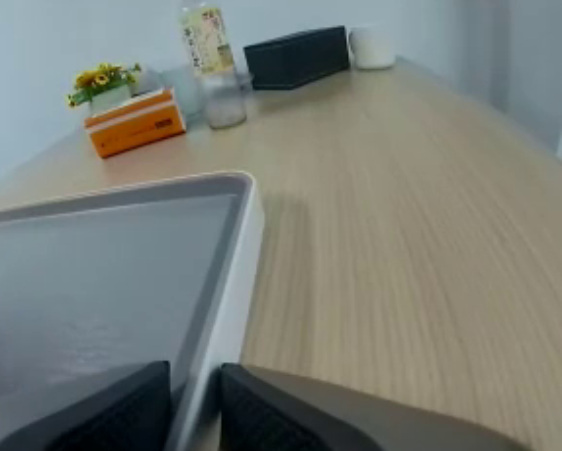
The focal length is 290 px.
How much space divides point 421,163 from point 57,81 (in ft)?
3.718

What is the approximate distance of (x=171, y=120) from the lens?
1.402 feet

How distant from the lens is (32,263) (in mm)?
175

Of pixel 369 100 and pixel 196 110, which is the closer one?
pixel 369 100

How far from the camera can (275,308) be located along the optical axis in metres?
0.155

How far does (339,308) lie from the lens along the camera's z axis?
5.94 inches

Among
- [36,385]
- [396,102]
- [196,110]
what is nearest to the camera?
[36,385]

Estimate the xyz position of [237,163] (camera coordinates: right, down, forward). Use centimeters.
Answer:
(-4.5, -6.7, 31.5)

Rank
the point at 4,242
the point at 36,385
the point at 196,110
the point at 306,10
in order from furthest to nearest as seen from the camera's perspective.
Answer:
the point at 306,10, the point at 196,110, the point at 4,242, the point at 36,385

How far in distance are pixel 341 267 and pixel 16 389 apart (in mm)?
193

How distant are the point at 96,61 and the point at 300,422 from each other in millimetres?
1069

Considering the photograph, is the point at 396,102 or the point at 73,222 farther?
the point at 396,102

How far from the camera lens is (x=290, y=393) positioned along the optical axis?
8.3 centimetres

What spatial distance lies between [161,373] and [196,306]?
0.050m

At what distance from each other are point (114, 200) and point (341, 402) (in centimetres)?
22.7

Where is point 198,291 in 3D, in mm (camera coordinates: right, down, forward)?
(-41, 34, 145)

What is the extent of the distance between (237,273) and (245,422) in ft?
0.231

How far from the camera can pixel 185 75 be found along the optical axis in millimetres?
505

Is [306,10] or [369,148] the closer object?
[369,148]

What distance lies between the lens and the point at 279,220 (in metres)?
0.219

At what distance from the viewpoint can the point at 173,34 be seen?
0.712m

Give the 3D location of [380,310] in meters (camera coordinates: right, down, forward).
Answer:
(0.050, 0.042, 0.147)

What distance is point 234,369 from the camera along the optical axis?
9.7 cm
